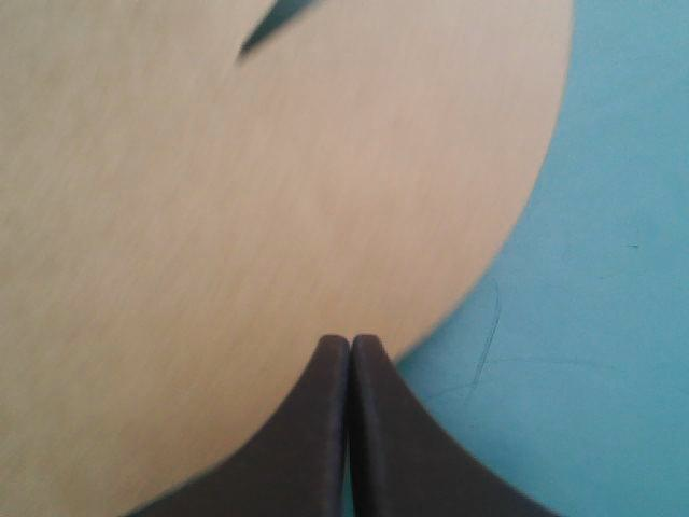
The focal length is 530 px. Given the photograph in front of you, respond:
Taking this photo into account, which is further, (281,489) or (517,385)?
(517,385)

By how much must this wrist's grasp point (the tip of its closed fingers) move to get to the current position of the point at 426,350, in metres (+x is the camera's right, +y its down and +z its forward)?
(0.031, 0.014, 0.087)

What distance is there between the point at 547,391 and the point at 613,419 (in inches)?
0.97

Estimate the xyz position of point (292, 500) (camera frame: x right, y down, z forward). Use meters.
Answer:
(-0.006, 0.031, 0.061)

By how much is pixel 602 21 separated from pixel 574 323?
13.6cm

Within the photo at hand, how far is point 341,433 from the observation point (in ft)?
0.278

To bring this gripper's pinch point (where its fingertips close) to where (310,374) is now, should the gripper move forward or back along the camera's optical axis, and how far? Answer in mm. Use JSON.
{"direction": "back", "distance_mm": 25}

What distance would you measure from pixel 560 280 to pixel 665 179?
0.200ft

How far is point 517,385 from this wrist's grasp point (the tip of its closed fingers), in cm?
10.7

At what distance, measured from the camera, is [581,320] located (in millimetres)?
208

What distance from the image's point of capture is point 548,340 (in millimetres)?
207

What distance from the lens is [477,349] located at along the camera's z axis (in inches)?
8.19

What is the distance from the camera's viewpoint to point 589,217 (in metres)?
0.217

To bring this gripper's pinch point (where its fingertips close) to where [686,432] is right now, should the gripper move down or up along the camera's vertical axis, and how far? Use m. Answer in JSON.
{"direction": "down", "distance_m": 0.040}

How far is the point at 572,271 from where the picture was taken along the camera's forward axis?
0.213m

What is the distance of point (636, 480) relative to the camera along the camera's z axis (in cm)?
19.2

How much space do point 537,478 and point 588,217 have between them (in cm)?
10.2

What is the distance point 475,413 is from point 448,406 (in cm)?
1.0

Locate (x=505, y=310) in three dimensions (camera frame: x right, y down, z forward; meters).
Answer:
(0.064, 0.031, 0.211)

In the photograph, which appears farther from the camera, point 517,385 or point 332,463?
point 517,385

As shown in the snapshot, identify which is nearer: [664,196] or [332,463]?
[332,463]

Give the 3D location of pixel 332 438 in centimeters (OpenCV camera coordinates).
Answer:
(-0.2, 3.0, 7.8)

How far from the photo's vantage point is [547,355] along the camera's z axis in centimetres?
20.5

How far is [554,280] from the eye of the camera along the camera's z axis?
0.696 feet

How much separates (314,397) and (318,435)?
0.037 ft
